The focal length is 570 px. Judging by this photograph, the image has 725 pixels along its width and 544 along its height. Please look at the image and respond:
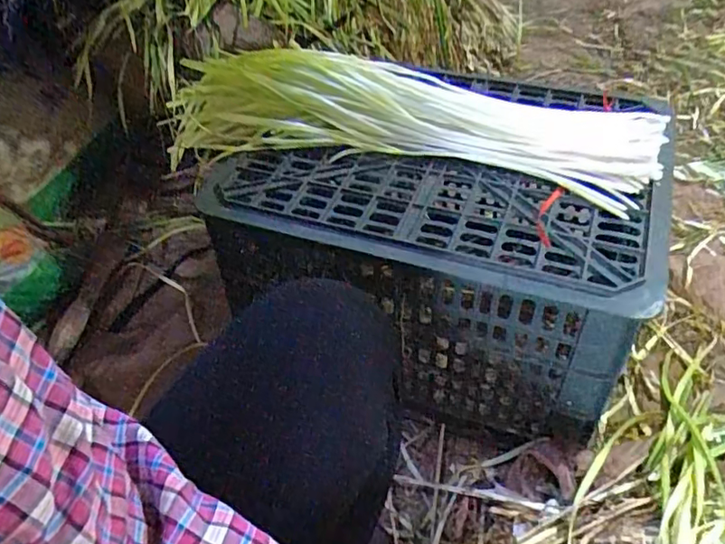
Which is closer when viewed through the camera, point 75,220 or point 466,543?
point 466,543

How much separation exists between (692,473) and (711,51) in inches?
45.95

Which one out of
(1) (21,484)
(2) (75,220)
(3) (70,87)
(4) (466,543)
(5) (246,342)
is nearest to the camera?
(1) (21,484)

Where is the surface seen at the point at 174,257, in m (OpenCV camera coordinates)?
(-0.329, -0.025, 0.996)

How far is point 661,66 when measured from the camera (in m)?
1.341

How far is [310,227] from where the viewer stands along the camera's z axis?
59.0 centimetres

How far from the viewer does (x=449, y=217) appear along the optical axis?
1.932ft

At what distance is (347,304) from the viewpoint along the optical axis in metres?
0.679

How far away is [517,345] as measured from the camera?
601mm

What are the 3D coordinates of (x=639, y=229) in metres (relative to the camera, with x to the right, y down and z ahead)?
(0.273, -0.041, 0.561)

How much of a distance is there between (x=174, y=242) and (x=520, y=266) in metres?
0.684

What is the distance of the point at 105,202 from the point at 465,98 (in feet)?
2.380

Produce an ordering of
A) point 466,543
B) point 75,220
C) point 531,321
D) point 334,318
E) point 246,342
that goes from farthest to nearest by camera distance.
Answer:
point 75,220 > point 246,342 > point 334,318 > point 466,543 > point 531,321

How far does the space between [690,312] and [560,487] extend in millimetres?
390

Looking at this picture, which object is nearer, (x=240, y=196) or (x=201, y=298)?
(x=240, y=196)

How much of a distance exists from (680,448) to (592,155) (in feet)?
1.224

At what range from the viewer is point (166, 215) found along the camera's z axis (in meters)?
1.067

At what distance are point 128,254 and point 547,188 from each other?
0.726 m

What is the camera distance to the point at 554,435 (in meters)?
0.669

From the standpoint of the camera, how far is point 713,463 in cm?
67.8

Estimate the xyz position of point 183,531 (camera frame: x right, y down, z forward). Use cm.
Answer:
(-9.5, 13.8, 30.2)

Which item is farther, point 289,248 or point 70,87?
point 70,87

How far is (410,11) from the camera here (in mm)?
1006
